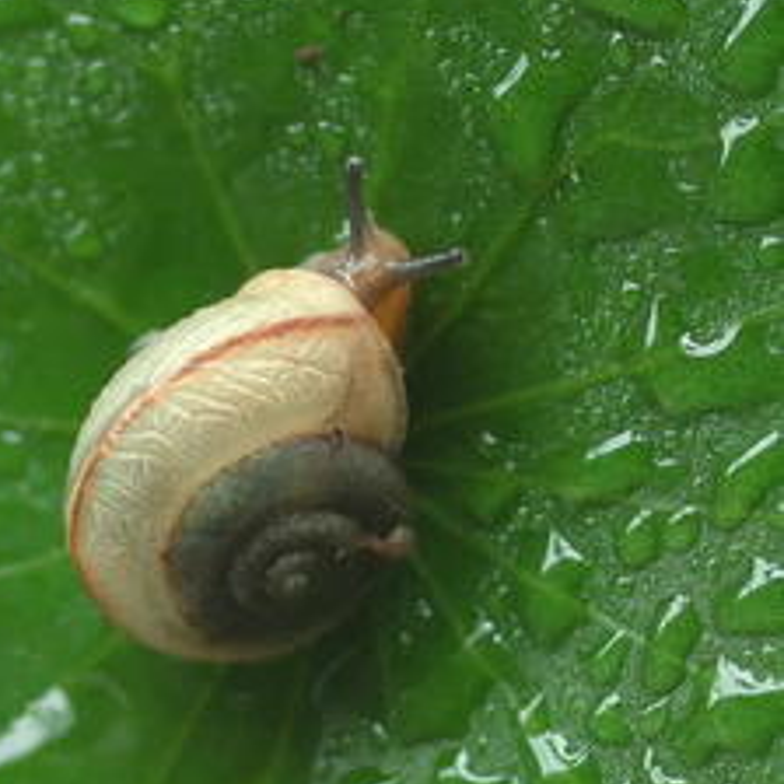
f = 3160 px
Q1. Give the depth of the cream colored shell at [215, 428] relative to the camera.
A. 0.6in
B. 1.2in
C. 2.2in
D. 4.2in
A1. D

Q2. Estimate how far from the lens the spot at pixel [299, 323] is.
A. 4.2in
B. 7.2in
C. 12.4in
A2. A

Q3. Is the spot at pixel [29, 782] out past 8in from the camera?
A. No
B. Yes
A3. A

